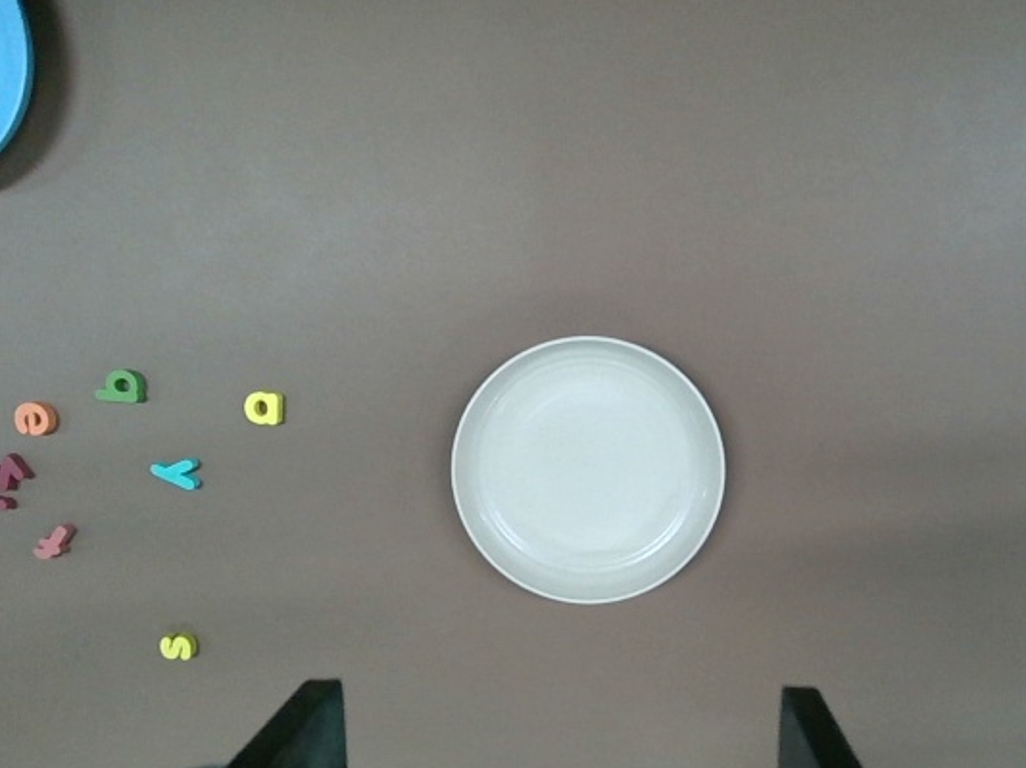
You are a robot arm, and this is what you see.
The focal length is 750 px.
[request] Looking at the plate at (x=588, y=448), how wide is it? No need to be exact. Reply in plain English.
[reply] 20 centimeters
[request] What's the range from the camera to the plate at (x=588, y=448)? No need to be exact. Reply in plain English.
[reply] The plate at (x=588, y=448) sits about 56 centimeters away.
